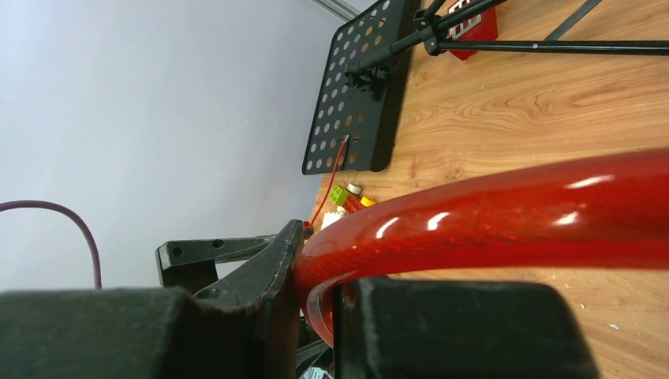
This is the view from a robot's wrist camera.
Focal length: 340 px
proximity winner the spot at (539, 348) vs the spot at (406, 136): the spot at (539, 348)
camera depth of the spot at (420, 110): 59.4 centimetres
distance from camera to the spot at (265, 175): 83.9 centimetres
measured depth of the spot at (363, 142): 64.2 centimetres
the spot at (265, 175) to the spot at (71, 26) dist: 48.0 centimetres
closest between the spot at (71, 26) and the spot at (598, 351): the spot at (598, 351)
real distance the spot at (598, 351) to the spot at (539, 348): 35.8 centimetres
